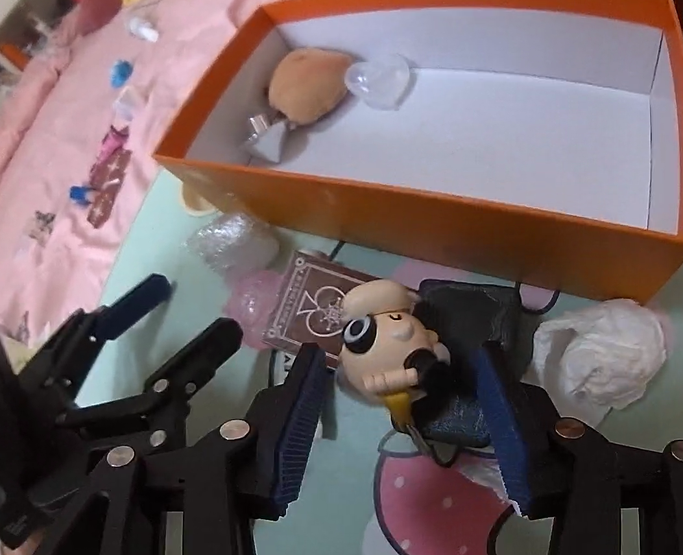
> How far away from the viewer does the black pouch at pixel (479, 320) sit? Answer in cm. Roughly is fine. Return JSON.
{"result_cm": 13}
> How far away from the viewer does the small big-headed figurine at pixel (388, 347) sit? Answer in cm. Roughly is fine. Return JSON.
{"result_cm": 11}
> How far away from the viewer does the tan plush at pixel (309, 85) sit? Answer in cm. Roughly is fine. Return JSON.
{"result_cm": 22}
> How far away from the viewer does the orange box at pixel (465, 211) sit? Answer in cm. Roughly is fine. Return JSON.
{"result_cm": 11}
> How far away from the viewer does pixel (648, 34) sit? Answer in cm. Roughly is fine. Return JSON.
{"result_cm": 12}
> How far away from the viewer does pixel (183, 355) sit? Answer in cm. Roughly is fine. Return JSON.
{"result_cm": 16}
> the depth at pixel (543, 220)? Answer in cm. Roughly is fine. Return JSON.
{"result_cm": 10}
